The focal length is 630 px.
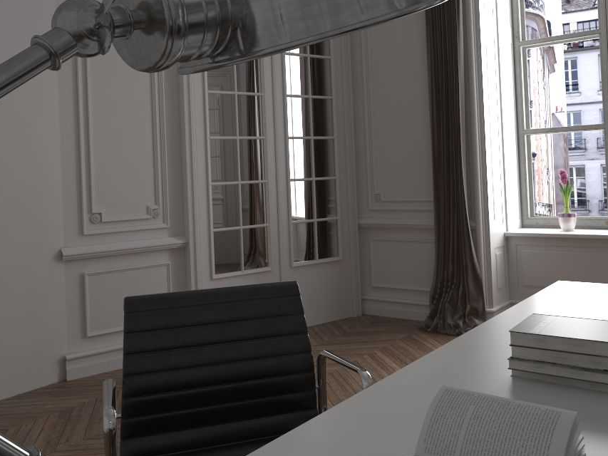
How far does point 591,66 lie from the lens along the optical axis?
24.2 feet

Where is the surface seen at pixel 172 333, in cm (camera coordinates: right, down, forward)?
(-34, 27, 165)

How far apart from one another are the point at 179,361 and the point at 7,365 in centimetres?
256

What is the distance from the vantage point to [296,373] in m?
1.73

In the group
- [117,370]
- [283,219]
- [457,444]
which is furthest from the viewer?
[283,219]

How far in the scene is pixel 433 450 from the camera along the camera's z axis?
1038 millimetres

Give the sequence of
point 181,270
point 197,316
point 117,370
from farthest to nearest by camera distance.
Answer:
point 181,270
point 117,370
point 197,316

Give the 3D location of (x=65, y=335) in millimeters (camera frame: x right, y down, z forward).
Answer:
(-1489, 668, 4022)

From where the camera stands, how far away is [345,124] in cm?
523

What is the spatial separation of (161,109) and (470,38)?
2.34m

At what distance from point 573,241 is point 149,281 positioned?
3093 millimetres

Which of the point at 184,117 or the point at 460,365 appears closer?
the point at 460,365

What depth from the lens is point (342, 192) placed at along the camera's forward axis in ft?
17.3

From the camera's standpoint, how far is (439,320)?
15.7ft

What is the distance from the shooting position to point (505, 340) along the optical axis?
1.74 m

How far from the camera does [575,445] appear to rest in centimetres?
98

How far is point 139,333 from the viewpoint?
1634mm

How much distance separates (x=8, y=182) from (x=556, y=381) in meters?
3.28

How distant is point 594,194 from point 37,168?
6305 mm

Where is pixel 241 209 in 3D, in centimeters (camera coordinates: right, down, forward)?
(-46, -14, 469)

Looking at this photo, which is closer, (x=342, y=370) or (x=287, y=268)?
(x=342, y=370)

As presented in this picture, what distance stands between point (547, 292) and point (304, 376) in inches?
43.0

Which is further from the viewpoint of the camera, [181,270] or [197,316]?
[181,270]
